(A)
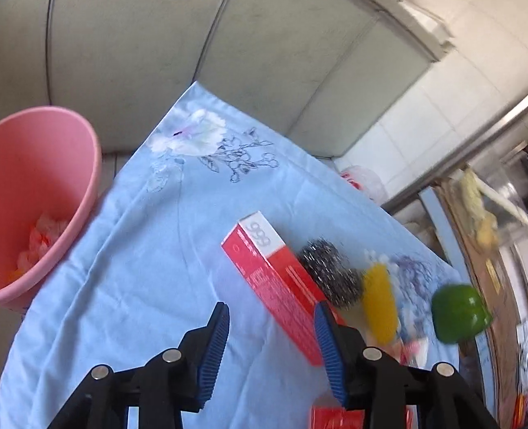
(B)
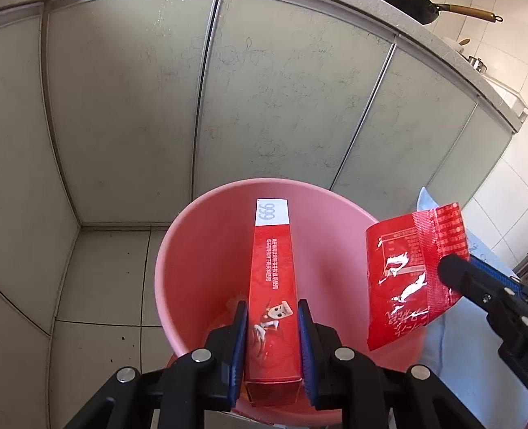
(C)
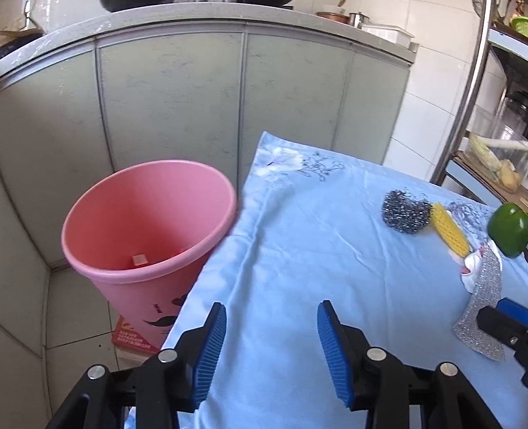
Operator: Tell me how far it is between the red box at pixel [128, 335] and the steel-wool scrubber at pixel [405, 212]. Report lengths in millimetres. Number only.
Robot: 479
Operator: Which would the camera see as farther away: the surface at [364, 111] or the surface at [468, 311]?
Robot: surface at [364, 111]
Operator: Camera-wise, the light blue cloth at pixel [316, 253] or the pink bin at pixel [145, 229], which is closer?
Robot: light blue cloth
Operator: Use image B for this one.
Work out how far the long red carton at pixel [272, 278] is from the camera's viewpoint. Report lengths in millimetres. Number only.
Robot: 124
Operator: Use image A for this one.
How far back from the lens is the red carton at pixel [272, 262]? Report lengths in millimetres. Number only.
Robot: 178
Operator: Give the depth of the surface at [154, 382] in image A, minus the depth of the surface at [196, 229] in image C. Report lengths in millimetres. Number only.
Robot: -356
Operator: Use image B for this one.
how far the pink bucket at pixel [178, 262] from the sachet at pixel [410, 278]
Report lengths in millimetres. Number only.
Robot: 163
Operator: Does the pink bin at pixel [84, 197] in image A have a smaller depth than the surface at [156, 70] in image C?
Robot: Yes.
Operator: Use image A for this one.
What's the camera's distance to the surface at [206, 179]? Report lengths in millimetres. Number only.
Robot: 233
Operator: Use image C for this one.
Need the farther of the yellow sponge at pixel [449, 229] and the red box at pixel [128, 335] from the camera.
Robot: red box
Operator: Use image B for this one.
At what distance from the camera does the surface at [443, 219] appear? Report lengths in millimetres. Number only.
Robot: 126
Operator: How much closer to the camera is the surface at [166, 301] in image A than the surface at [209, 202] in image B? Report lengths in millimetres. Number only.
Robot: 48
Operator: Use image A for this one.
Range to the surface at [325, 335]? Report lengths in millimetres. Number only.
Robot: 91
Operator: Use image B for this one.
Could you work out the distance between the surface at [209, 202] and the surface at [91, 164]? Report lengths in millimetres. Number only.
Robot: 520
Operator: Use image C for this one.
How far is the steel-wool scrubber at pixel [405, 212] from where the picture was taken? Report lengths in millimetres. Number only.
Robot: 270
